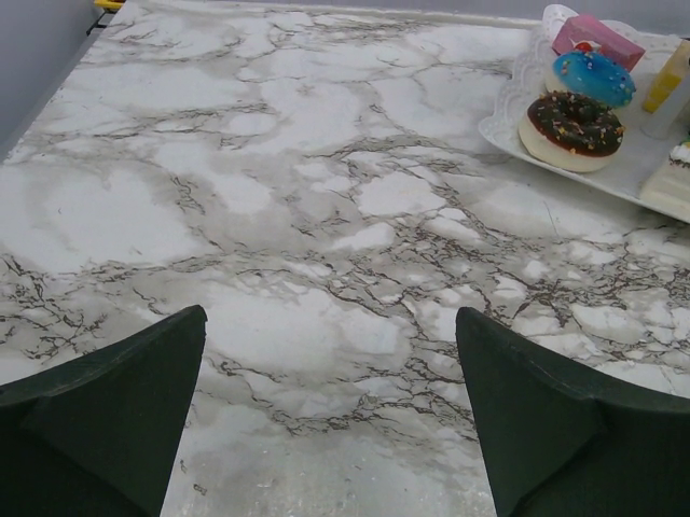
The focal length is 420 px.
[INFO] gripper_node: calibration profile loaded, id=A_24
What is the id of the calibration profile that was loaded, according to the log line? A_24
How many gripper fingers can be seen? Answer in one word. Two
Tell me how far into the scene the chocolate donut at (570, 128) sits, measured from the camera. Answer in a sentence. The depth of the chocolate donut at (570, 128) is 11.0in.
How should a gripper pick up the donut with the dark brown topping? Gently, by its sides, without squeezing hard.
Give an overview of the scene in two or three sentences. A marble-patterned surface with grey veins fills most of the view, with two dark gripper fingers reaching in from the bottom. At the upper right, a white tray with a decorative edge holds donuts and other dessert-like items. The rest of the surface is mostly clear.
